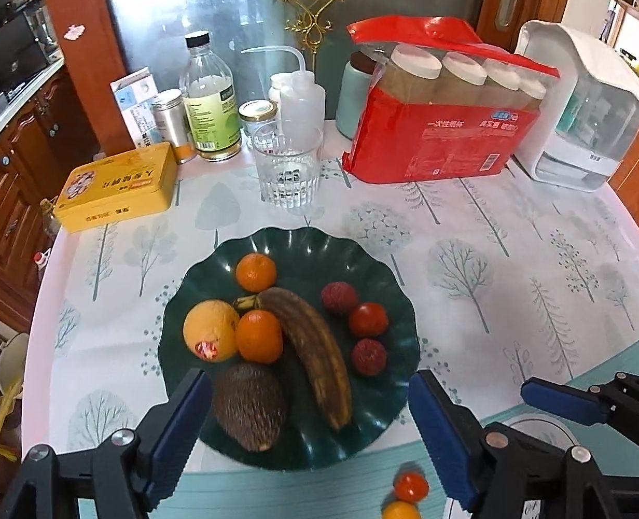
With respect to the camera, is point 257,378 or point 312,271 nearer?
point 257,378

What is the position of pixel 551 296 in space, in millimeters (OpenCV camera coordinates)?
(313, 40, 344)

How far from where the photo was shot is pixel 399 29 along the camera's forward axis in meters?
0.26

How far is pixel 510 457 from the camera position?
0.06 m

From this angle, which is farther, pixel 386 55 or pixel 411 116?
pixel 411 116

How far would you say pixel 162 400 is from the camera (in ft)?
0.84

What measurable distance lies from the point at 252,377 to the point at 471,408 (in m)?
0.22

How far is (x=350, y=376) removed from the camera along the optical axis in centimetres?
27.7

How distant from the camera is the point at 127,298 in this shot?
31.8 cm

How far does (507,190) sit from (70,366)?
2.173ft

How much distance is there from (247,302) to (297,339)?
2.63 inches

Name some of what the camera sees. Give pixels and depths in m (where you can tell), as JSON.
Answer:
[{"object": "yellow tin", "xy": [118, 186], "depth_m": 0.357}, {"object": "red tomato", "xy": [410, 486], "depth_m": 0.207}, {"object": "white appliance", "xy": [583, 112]}, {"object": "dark avocado", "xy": [249, 404], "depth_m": 0.208}, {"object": "brown banana", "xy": [313, 349], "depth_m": 0.257}, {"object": "dark green scalloped plate", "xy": [308, 251], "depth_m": 0.342}]

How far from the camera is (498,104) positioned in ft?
1.07

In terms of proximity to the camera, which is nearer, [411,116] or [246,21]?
[411,116]

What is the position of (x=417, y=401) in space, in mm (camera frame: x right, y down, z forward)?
(36, 50, 103)

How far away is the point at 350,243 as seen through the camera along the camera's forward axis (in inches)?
13.28

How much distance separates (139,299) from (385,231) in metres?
0.30

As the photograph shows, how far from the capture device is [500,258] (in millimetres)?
373
